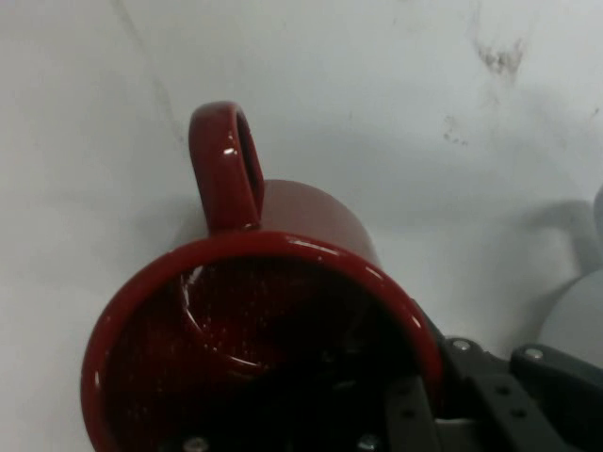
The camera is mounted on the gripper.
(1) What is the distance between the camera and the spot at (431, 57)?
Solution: 0.253 metres
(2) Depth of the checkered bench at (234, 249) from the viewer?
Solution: not in the image
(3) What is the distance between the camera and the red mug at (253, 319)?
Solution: 0.189 metres
